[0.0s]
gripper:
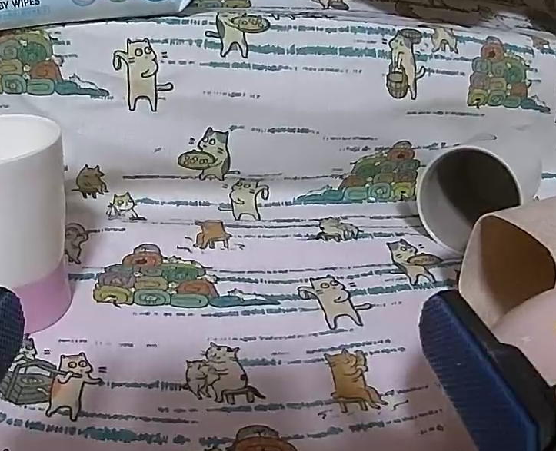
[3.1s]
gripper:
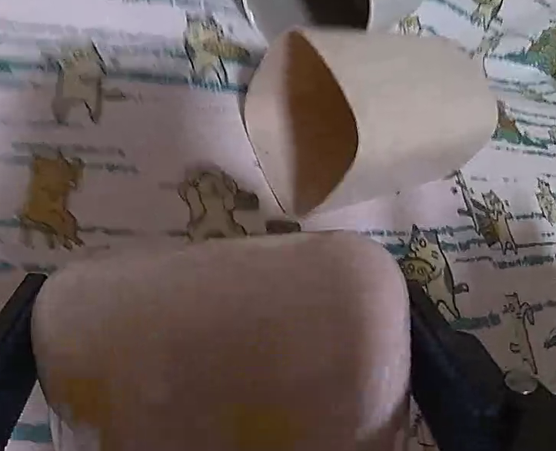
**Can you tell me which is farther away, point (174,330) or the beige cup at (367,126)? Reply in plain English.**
Seen from the camera, of point (174,330) and the beige cup at (367,126) the further one is the beige cup at (367,126).

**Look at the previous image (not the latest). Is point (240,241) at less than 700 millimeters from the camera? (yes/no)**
yes

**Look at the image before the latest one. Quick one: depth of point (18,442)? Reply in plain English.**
The distance from the camera to point (18,442) is 172 millimeters.

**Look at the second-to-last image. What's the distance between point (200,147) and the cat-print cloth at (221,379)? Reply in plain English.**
distance from point (200,147) to the cat-print cloth at (221,379) is roughly 177 millimeters

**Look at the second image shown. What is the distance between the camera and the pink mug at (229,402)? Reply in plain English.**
In camera coordinates, the pink mug at (229,402) has a depth of 80 millimeters.

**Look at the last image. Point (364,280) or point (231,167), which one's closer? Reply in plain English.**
Of the two, point (231,167) and point (364,280), the one nearest the camera is point (364,280).

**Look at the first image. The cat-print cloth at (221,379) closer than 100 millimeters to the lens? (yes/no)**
no

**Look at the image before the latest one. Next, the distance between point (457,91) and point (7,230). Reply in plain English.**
The segment joining point (457,91) and point (7,230) has a length of 340 millimeters.

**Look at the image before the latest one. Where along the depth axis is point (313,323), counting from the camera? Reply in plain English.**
The estimated depth of point (313,323) from the camera is 268 millimeters.

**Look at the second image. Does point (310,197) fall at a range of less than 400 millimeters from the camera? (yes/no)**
yes

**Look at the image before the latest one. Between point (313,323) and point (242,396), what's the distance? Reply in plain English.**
In the real scene, point (313,323) and point (242,396) are separated by 67 millimeters, point to point.

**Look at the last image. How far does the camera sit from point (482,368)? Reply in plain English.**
In camera coordinates, point (482,368) has a depth of 80 millimeters.

